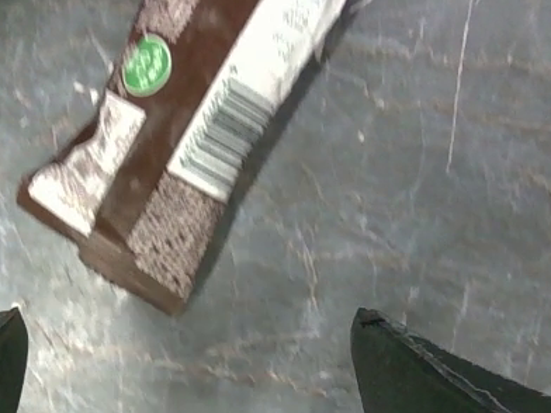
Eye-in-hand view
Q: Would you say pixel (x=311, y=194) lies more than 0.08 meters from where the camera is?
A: Yes
